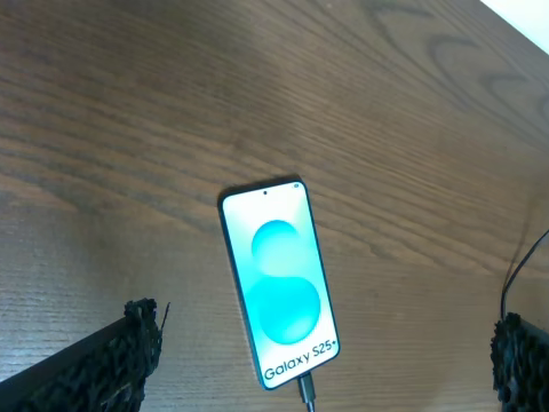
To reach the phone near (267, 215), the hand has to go left.
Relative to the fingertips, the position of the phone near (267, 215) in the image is higher.
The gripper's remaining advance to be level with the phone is 0.189 metres.
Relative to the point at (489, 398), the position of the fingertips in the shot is higher.
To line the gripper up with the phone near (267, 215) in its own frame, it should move 0.047 metres left and 0.063 metres down.
